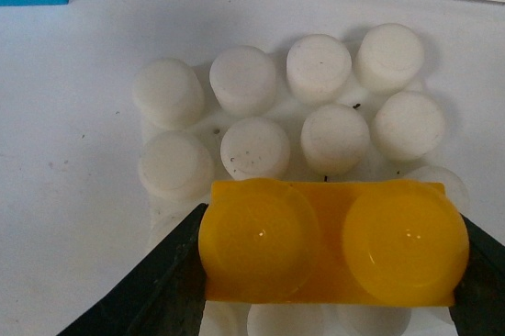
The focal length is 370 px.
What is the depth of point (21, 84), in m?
0.168
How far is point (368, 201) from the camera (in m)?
0.079
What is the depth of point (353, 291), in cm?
8.5
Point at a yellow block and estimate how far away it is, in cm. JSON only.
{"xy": [385, 243], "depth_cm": 7.4}
